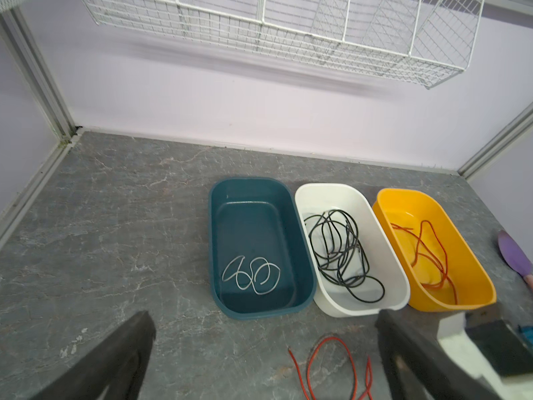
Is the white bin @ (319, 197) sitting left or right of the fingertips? right
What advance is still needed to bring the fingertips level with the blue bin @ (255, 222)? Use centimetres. 33.3 centimetres
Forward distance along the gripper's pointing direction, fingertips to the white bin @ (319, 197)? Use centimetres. 38.6 centimetres
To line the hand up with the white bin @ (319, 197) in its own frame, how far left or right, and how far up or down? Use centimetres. right 13.8 centimetres, down 13.9 centimetres
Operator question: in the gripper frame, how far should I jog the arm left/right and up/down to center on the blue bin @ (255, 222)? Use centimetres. left 0.6 centimetres, down 16.6 centimetres
